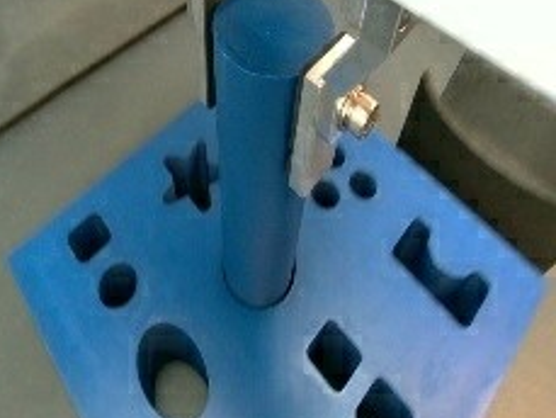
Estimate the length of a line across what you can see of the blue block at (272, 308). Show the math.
Actual size ≈ 28.5 cm
Edges: (30, 308), (535, 308)
Apparent size = 535 − 30 = 505 px
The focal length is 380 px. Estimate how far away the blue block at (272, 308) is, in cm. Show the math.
Distance from the camera = focal length × actual size / apparent size = 380 × 28.5 / 505 = 21.4 cm
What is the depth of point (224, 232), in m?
0.185
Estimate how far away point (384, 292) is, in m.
0.217
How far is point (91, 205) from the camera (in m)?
0.245
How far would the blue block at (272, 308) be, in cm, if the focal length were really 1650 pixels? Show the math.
Distance from the camera = focal length × actual size / apparent size = 1650 × 28.5 / 505 = 93.1 cm
